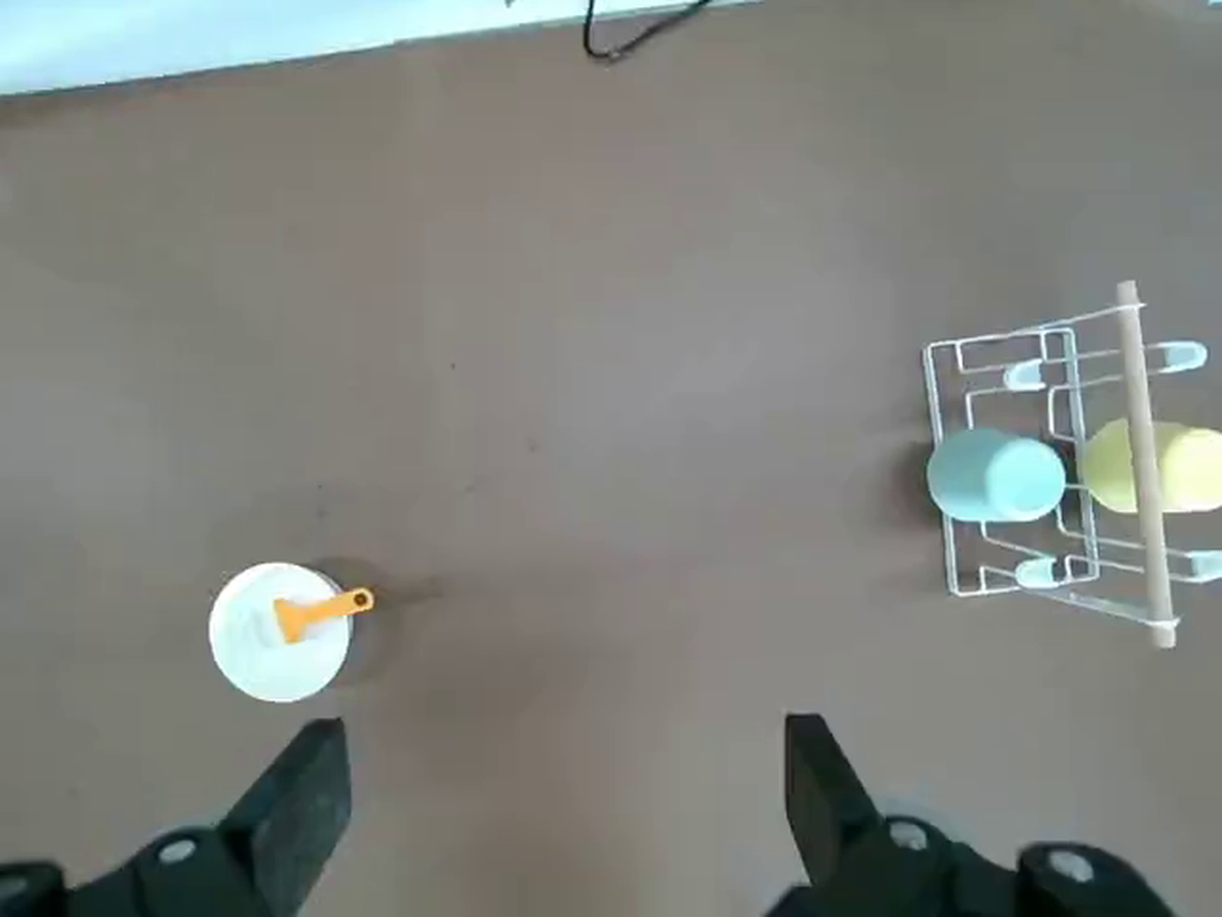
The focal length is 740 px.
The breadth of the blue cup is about 0.069 metres.
